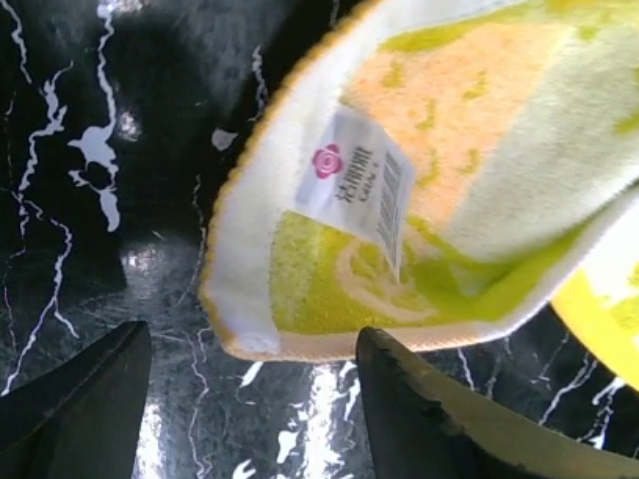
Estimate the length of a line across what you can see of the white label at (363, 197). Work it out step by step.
Real size: about 2.6 cm
Opposite edges: (342, 231), (396, 146)
Apparent size = sqrt((396 - 342)^2 + (231 - 146)^2) = 101 px
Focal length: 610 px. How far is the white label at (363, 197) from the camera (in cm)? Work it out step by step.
Distance = focal length * real size / apparent size = 610 * 2.6 / 101 = 15.7 cm
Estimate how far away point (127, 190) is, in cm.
15.0
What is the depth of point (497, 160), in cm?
16.3
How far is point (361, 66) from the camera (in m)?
0.146
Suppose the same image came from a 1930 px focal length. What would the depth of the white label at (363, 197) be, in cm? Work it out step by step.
Distance = focal length * real size / apparent size = 1930 * 2.6 / 101 = 49.7 cm
